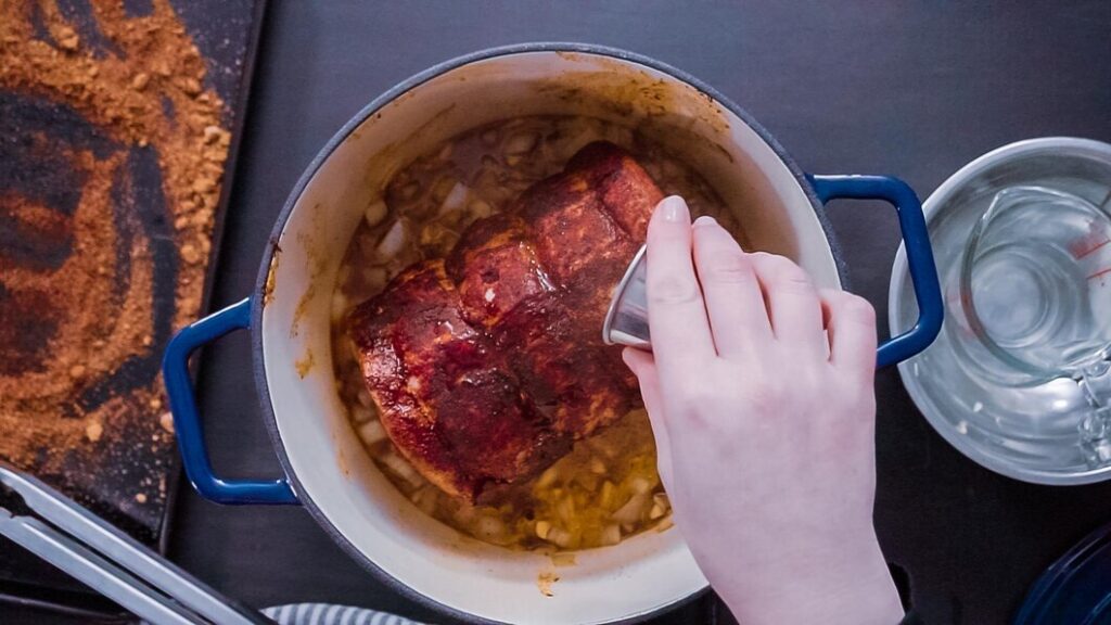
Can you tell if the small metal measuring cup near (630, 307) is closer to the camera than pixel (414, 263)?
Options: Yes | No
Yes
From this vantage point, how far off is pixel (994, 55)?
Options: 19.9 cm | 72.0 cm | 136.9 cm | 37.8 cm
72.0 cm
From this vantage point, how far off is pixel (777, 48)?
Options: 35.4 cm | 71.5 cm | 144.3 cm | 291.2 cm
71.5 cm
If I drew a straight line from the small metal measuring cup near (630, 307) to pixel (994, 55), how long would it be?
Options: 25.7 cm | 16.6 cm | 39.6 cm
25.7 cm
